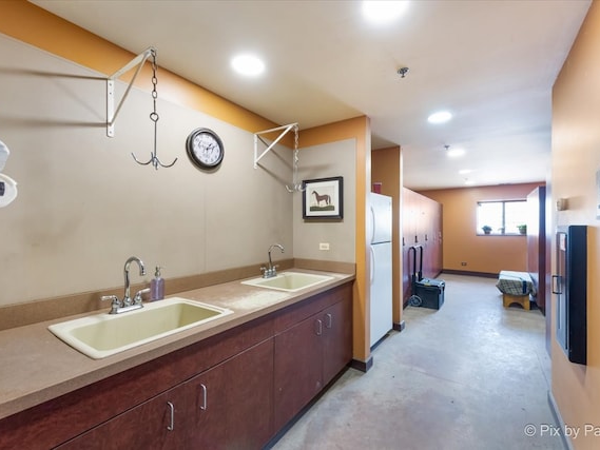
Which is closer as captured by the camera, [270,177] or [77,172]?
[77,172]

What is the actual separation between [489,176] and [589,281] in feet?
17.7

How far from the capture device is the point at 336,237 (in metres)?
2.80

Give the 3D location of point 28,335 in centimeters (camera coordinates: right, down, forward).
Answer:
(-117, 48, 124)

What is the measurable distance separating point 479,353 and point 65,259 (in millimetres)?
3741

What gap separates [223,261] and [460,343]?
2942 millimetres

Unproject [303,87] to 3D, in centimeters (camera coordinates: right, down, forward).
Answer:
(3, -107, 215)

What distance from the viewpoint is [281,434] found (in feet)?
6.00

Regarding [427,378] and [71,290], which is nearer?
[71,290]

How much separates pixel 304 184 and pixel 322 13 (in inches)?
68.5

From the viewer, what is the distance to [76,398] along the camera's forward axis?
94cm

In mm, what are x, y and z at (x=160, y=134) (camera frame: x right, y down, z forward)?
(-938, -615, 1905)

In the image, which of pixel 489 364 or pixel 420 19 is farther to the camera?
pixel 489 364

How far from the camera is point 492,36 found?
152 cm

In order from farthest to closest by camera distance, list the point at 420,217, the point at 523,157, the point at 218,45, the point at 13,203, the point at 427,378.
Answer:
the point at 420,217
the point at 523,157
the point at 427,378
the point at 218,45
the point at 13,203

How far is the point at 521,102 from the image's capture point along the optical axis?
2.32m

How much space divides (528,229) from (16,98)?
278 inches

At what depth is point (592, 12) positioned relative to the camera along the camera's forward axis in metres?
1.27

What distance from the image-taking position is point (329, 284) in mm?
2261

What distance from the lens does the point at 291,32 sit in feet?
5.06

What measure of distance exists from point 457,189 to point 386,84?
6727 millimetres

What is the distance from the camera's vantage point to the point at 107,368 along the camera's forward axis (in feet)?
3.22

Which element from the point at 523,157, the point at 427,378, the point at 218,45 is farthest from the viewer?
the point at 523,157
